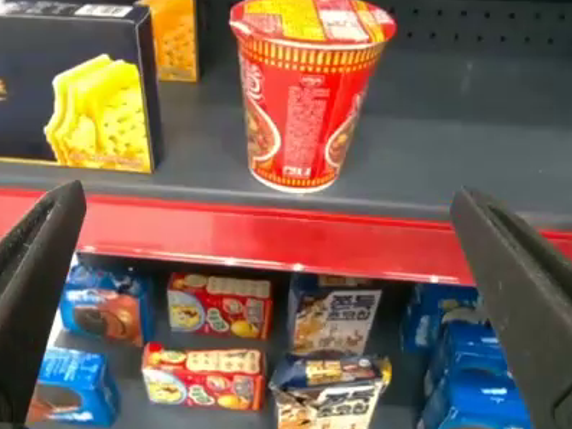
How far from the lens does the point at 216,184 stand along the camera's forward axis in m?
0.289

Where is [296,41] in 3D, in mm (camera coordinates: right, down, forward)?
(4, -84, 231)

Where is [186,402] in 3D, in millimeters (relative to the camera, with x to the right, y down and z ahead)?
(-119, 227, 550)

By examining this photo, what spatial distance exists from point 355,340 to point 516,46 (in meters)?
0.377

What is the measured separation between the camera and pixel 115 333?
0.612m

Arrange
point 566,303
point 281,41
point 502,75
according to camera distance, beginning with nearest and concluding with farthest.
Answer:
1. point 566,303
2. point 281,41
3. point 502,75

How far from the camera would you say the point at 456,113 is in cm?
39.9

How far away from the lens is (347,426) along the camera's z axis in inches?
19.83

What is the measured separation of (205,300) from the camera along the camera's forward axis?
0.601 meters

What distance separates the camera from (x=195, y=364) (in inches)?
20.62

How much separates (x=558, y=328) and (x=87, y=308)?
60.3cm

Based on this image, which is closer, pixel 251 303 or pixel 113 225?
pixel 113 225

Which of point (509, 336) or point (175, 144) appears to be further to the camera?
point (175, 144)

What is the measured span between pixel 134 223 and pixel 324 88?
0.457ft

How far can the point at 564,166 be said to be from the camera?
13.80 inches

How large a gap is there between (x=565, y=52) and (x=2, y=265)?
572 mm

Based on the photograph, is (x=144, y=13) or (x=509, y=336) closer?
(x=509, y=336)

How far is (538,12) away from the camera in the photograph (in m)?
0.496

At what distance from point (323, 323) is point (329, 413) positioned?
122 millimetres

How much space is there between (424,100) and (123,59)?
0.263 meters

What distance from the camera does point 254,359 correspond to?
54.0cm

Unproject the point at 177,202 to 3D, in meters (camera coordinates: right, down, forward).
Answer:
(-0.066, -0.007, 0.283)

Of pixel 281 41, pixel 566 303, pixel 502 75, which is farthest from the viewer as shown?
pixel 502 75
